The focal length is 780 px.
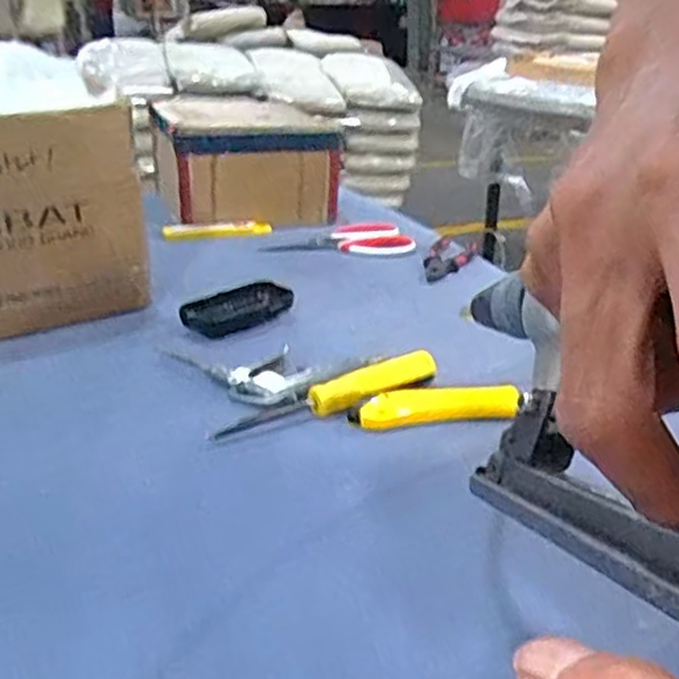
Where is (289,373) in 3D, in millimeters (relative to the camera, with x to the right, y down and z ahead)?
(-41, 28, 651)

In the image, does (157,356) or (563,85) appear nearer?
(157,356)

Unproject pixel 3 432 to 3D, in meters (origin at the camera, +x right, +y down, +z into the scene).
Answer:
(-0.239, 0.066, 0.566)

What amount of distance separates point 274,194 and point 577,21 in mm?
1905

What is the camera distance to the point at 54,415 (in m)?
0.586

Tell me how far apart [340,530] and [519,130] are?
7.769ft

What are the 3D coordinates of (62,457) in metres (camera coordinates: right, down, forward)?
(-0.190, 0.081, 0.543)

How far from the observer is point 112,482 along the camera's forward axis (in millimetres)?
519

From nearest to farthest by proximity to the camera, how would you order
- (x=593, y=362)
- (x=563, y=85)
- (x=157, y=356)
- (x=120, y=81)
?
(x=593, y=362), (x=157, y=356), (x=120, y=81), (x=563, y=85)

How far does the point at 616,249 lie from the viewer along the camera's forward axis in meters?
0.169

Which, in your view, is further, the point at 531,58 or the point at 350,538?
the point at 531,58

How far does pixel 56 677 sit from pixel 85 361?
327 millimetres

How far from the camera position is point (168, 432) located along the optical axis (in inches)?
22.44

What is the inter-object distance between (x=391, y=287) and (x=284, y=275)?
0.120m

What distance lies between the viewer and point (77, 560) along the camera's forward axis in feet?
1.500

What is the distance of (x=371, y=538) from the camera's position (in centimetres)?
47.3

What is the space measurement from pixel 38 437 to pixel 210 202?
0.488 m

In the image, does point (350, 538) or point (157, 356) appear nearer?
point (350, 538)

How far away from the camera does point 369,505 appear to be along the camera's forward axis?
0.503 m

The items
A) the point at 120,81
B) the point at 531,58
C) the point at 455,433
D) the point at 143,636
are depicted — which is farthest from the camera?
the point at 531,58

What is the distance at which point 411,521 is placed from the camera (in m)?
0.486

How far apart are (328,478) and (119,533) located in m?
0.139

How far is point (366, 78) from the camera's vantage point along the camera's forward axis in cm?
209.2
